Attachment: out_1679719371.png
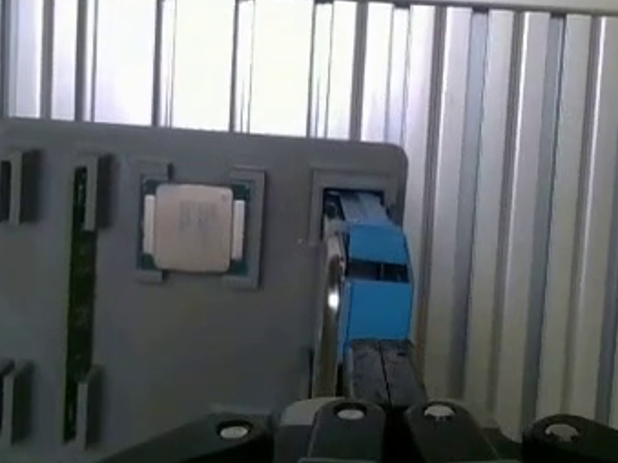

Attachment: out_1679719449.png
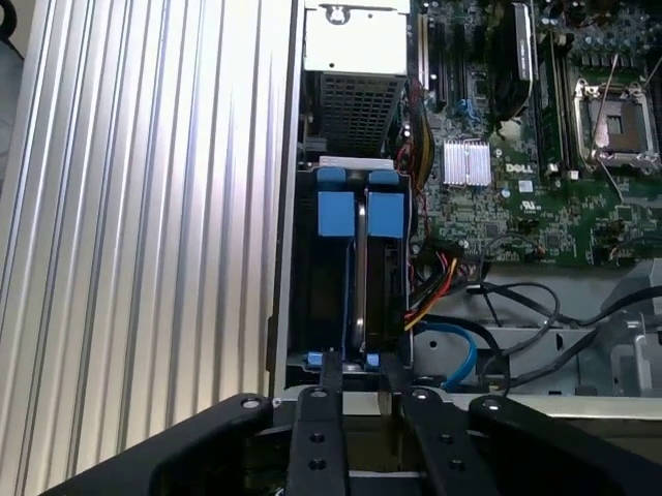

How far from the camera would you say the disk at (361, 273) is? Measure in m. 0.238 m
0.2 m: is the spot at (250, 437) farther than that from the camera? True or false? False
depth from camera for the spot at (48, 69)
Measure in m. 0.417 m
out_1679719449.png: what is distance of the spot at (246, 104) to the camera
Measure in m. 0.421 m
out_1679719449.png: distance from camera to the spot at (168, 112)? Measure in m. 0.414 m
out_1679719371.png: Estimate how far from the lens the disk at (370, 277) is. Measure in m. 0.219 m
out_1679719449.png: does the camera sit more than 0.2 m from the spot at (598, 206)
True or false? True
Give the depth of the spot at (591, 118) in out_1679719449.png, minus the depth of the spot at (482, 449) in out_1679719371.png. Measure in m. 0.300 m
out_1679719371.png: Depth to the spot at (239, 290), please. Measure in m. 0.370 m
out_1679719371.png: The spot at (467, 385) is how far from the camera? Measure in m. 0.386 m
